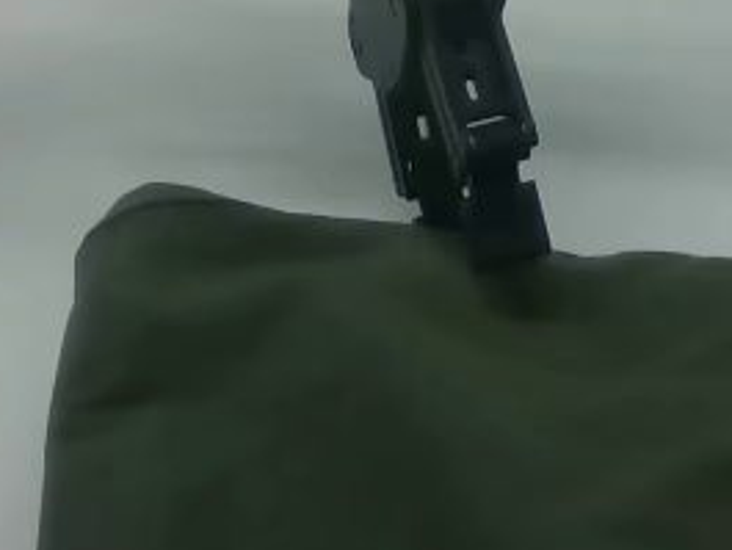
### distance camera the surface at (x=556, y=29)
706 mm

### I want the one farther from the camera, the surface at (x=719, y=233) or the surface at (x=451, y=6).
The surface at (x=719, y=233)

### From where this photo was taken, how far away is the surface at (x=321, y=255)?
460 mm

### Please compare the surface at (x=354, y=283) and the surface at (x=443, y=493) and say which is nearer to the camera.
The surface at (x=443, y=493)

### How far is the surface at (x=642, y=73) from where the picture was taken?
669 mm

### Estimate the distance that separates the surface at (x=642, y=73) and the surface at (x=443, y=493).
334 mm

